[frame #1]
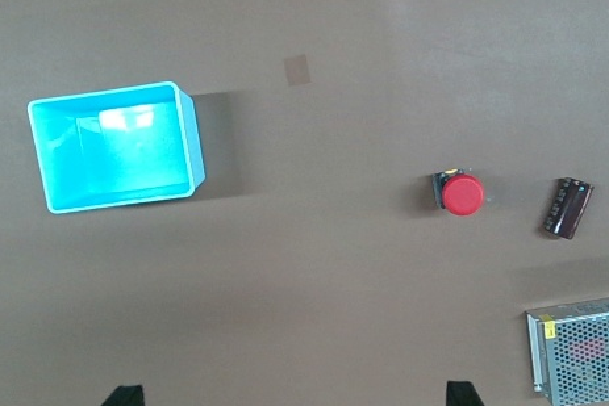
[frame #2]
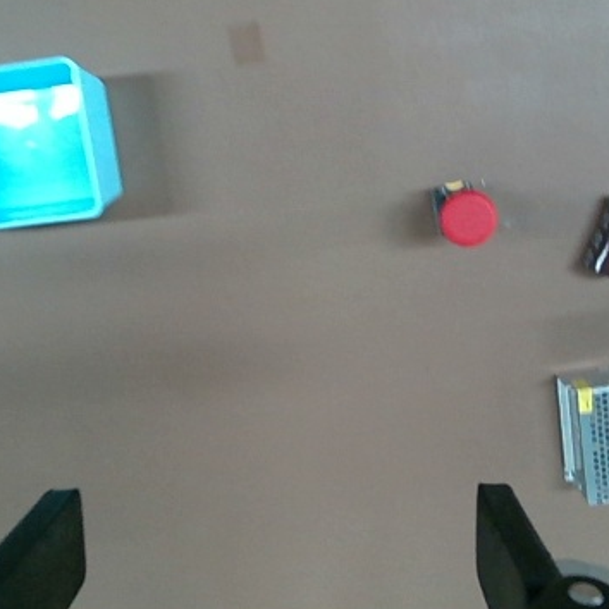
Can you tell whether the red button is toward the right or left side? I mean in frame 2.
right

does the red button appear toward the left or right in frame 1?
right

